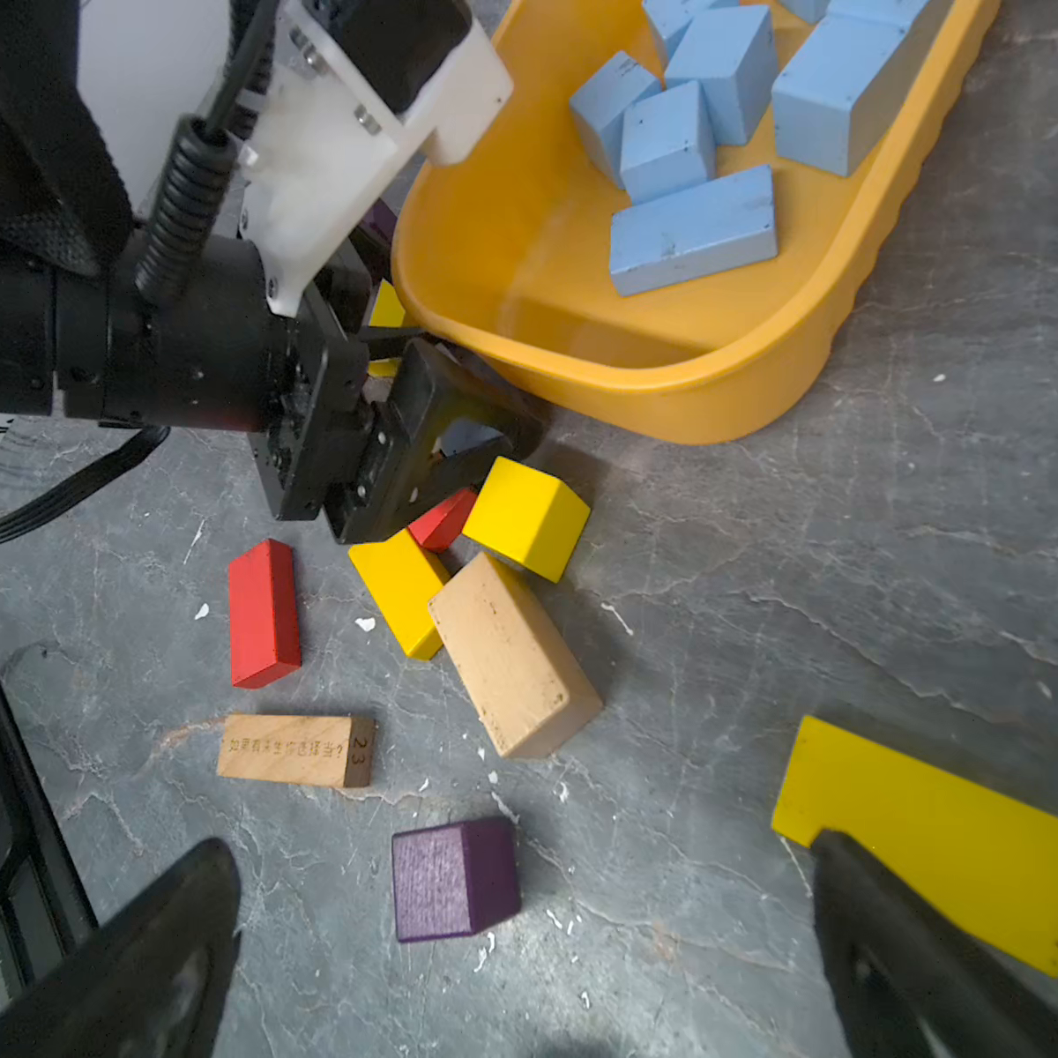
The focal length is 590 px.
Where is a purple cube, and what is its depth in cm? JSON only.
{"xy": [455, 865], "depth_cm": 17.9}
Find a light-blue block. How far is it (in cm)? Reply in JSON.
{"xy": [696, 233], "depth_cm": 22.0}
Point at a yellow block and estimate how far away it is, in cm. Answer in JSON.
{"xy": [990, 857], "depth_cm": 13.5}
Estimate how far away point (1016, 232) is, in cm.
18.5
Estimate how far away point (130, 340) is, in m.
0.156
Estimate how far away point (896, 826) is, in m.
0.144
